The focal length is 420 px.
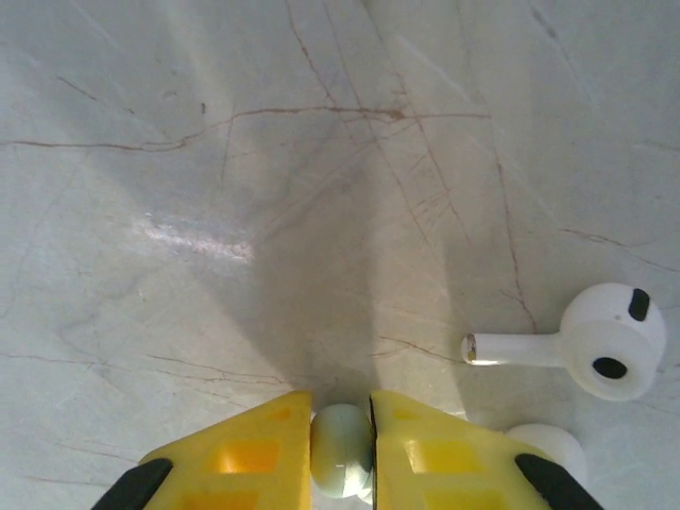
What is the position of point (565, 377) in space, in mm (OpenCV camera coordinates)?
(49, 25, 87)

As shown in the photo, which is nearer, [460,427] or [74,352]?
[460,427]

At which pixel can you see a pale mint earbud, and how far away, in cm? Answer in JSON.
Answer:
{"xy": [342, 456], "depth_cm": 8.6}

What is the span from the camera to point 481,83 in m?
0.062

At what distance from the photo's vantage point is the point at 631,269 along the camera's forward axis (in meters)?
0.074

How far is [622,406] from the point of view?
0.089 meters

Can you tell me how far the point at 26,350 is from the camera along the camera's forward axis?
0.323 feet

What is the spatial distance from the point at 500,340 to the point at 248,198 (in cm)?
5.6

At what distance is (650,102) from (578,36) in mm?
15

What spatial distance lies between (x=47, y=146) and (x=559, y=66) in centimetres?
8.5

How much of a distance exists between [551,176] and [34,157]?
3.55 inches

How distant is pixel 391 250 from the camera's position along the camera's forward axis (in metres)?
0.077

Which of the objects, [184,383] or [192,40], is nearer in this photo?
[192,40]

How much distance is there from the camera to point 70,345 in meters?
0.096

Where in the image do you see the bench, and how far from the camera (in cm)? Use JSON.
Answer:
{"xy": [214, 159], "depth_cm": 7.2}

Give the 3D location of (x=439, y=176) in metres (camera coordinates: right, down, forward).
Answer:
(0.017, -0.013, 0.070)

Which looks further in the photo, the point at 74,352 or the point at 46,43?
the point at 74,352

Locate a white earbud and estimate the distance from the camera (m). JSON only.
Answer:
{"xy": [587, 344], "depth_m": 0.064}

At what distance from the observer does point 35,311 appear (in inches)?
3.63

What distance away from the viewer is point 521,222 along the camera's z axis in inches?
2.83
